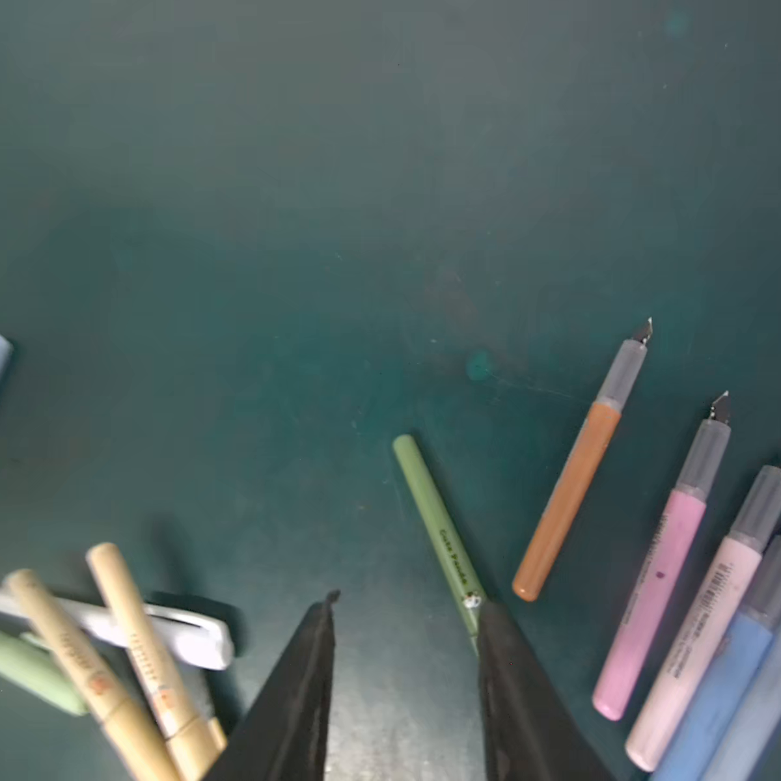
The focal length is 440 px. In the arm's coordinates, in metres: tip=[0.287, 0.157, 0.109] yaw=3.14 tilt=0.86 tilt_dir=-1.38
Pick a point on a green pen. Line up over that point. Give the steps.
Green pen: at (449, 548)
Spot straight below the gripper: (449, 595)
Error right in the image ≈ 0.001 m
Error up in the image ≈ 0.016 m
Image right, in the arm's axes = (cos(yaw), sin(yaw)) = (cos(3.14), sin(3.14)) = (-1.000, 0.002)
Image up, in the arm's axes = (-sin(yaw), cos(yaw)) = (-0.002, -1.000)
Move = error right · image right + error up · image up = 0.001 · (-1.000, 0.002) + 0.016 · (-0.002, -1.000) = (-0.001, -0.016) m
Goal = tip + move = (0.287, 0.157) + (-0.001, -0.016) = (0.286, 0.141) m
Length of the move = √((-0.001)² + (-0.016)²) = 0.016 m
Lined up before moving (within 0.02 m)? 0.016 < 0.02, so yes
